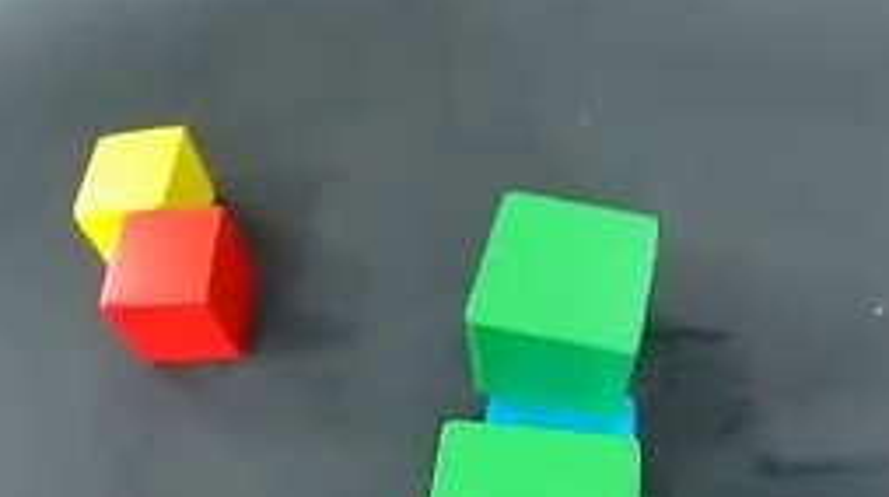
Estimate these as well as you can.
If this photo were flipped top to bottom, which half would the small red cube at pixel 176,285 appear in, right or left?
left
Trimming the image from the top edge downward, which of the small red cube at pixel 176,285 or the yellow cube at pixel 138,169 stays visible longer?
the small red cube
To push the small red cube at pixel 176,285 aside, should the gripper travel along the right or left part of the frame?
left
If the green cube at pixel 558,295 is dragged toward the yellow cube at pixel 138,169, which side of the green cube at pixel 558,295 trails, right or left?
right
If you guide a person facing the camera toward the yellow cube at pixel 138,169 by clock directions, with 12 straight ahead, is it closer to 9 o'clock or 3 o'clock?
3 o'clock
